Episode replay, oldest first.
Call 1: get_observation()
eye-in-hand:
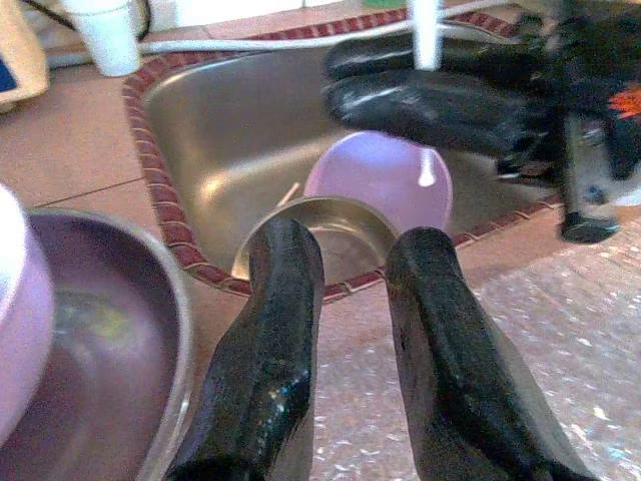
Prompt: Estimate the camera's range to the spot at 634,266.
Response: 213 millimeters

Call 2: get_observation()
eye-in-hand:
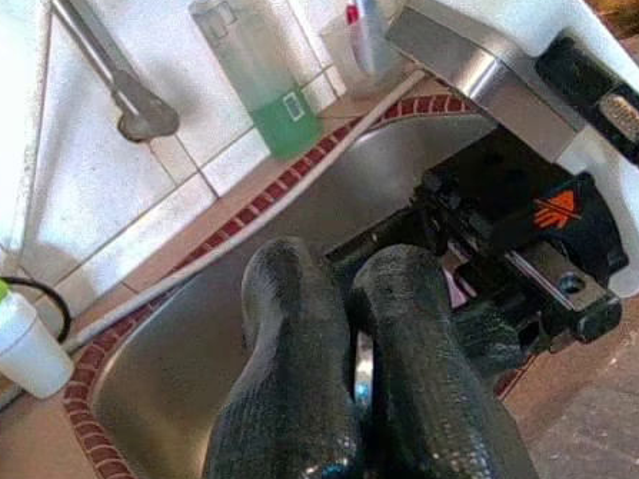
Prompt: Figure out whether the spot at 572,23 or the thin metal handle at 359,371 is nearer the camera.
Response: the thin metal handle at 359,371

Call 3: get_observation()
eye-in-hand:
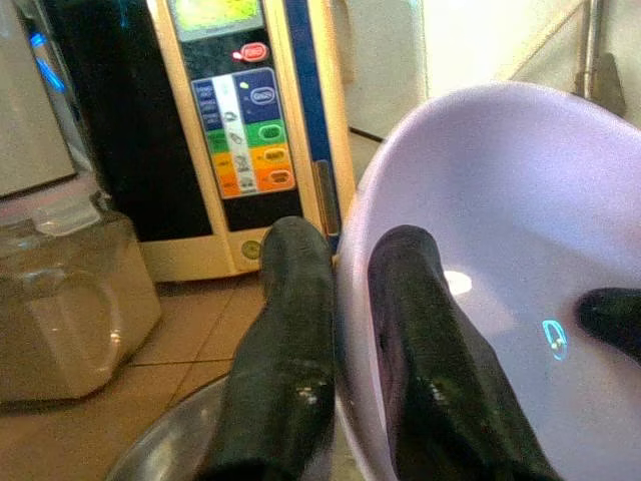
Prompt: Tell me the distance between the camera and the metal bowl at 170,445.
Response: 198 millimeters

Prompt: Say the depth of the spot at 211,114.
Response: 331 millimeters

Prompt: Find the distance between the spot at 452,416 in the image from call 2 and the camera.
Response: 62 millimeters

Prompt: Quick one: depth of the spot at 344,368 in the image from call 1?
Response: 175 millimeters

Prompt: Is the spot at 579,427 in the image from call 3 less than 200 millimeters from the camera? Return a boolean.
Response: true

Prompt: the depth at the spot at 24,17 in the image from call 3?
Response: 267 millimeters

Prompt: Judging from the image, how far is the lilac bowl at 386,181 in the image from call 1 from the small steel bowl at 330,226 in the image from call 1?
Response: 81 millimeters

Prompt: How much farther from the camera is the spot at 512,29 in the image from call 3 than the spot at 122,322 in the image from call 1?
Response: 253 millimeters

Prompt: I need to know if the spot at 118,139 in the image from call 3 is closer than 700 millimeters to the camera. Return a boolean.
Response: true

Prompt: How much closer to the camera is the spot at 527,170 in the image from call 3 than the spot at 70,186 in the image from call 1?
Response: 104 millimeters

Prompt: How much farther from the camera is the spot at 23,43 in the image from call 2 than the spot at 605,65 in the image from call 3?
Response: 99 millimeters

